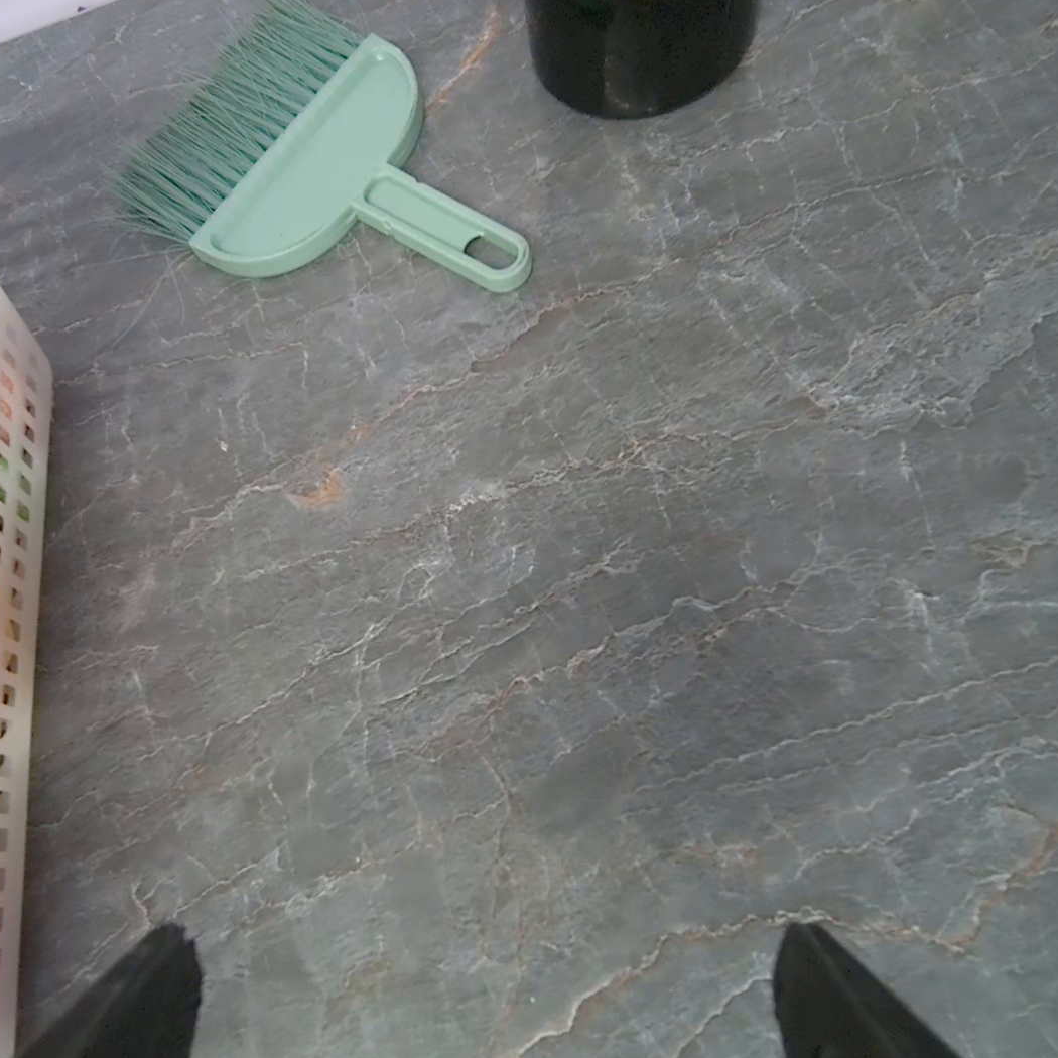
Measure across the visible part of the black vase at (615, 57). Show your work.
Real size ≈ 7.9 cm
Edges: (532, 57), (741, 57)
Size in the image = 741 - 532 = 209 px
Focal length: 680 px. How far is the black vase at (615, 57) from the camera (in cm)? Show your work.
Depth = focal length × real size / size in the image = 680 × 7.9 / 209 = 25.7 cm
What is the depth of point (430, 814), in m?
0.201
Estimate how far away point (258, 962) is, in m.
0.198
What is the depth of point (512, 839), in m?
0.194
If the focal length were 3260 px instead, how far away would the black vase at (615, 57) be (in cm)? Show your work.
Depth = focal length × real size / size in the image = 3260 × 7.9 / 209 = 123.2 cm
